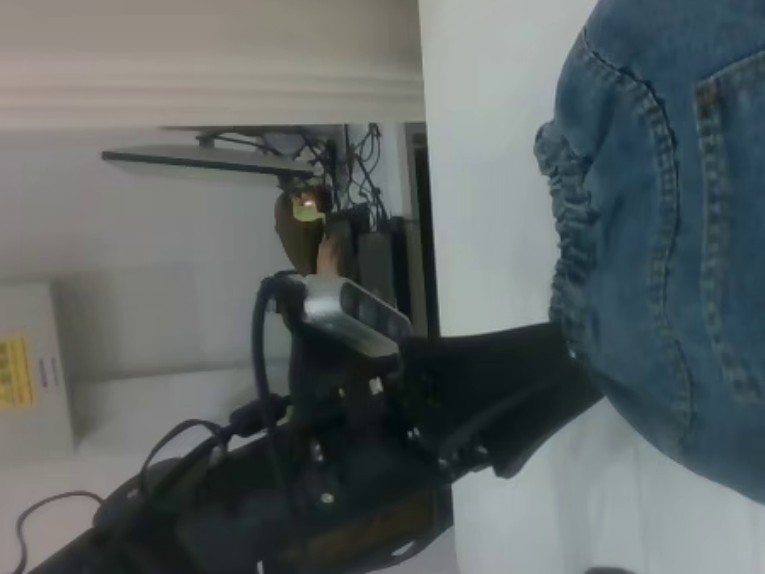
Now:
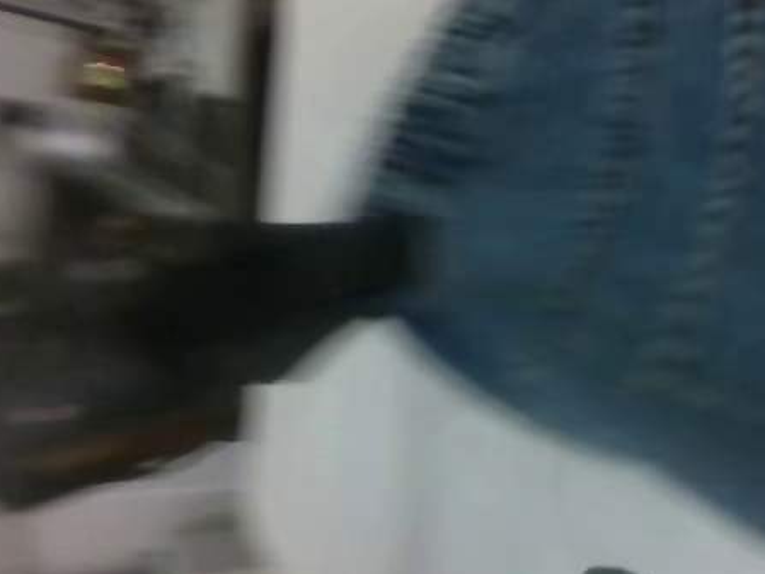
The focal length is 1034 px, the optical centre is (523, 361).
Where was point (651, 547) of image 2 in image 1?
[752, 551]
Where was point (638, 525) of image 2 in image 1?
[740, 534]
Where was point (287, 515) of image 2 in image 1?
out of view
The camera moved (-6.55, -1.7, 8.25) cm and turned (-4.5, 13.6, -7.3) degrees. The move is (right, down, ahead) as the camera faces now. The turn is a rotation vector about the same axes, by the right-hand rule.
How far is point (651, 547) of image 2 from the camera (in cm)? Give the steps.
In image 1: (752, 551)
Lens distortion: small
Corrected for the turn = (752, 551) rotated by (4.5, -13.6, 7.3) degrees = (482, 476)
Disparity in x = 482 - 651 = -169 px
Pixels from centre = 482 - 523 = -41 px
Depth = (focal length * move right - pixels from centre * move ahead) / disparity = (1034 * (-6.55) - (-41) * 8.25) / (-169) = (-6772.7 - (-338.25)) / (-169) = -6434.45 / (-169) = 38.1 cm
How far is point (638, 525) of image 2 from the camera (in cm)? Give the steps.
In image 1: (740, 534)
Lens distortion: small
Corrected for the turn = (740, 534) rotated by (4.5, -13.6, 7.3) degrees = (473, 459)
Disparity in x = 473 - 638 = -165 px
Pixels from centre = 473 - 523 = -50 px
Depth = (focal length * move right - pixels from centre * move ahead) / disparity = (1034 * (-6.55) - (-50) * 8.25) / (-165) = (-6772.7 - (-412.5)) / (-165) = -6360.2 / (-165) = 38.5 cm
